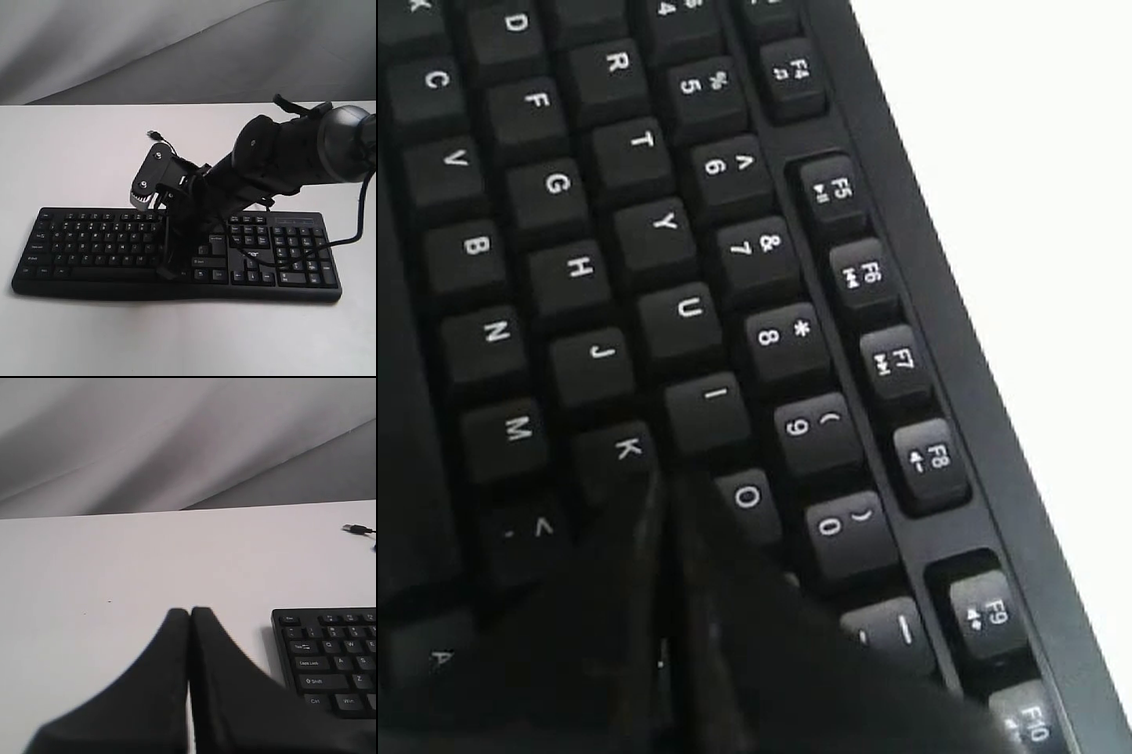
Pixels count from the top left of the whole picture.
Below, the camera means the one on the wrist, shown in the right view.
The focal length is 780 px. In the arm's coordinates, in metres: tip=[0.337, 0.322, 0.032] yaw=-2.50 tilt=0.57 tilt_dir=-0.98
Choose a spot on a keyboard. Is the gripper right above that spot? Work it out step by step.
Keyboard: at (546, 209)
Spot straight below the gripper: (657, 561)
Offset right in the image ≈ -0.024 m
Offset up in the image ≈ 0.069 m
Image right, in the arm's axes = (cos(yaw), sin(yaw)) = (cos(-2.50), sin(-2.50)) = (-0.801, -0.598)
Image up, in the arm's axes = (-sin(yaw), cos(yaw)) = (0.598, -0.801)
Move = offset right * image right + offset up * image up = -0.024 * (-0.801, -0.598) + 0.069 * (0.598, -0.801) = (0.060, -0.041) m
Target = tip + move = (0.337, 0.322) + (0.060, -0.041) = (0.397, 0.281) m
Length of the move = sqrt(0.060^2 + (-0.041)^2) = 0.073 m
Lined up (within 0.02 m)? 0.073 >= 0.02, so no
